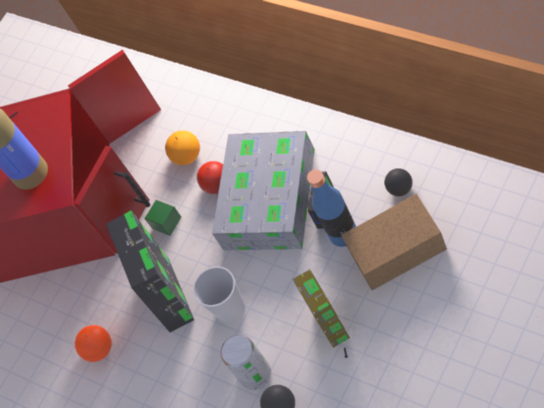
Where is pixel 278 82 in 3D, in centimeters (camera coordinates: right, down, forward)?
(1.5, -29.3, 310.9)

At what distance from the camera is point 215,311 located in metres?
2.49

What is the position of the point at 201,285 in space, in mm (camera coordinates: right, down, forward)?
(-139, 158, 2510)

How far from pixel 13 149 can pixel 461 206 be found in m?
0.88

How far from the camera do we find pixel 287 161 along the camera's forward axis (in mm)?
2609

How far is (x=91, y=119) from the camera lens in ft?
9.09

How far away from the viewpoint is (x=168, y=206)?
267.0 cm

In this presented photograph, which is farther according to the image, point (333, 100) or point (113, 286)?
point (333, 100)

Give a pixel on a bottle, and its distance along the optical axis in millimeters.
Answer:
(330, 208), 2442 millimeters

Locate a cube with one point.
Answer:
(162, 218)

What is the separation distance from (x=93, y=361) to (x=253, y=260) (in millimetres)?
380

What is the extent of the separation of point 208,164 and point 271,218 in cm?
21.0

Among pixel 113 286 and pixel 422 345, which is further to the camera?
pixel 113 286

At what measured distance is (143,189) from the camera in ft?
9.09

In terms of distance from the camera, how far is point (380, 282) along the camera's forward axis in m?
2.49

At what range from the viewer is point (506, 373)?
2344 millimetres

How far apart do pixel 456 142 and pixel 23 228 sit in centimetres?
100.1

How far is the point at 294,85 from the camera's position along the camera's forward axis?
3078 millimetres

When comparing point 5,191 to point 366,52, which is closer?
point 5,191
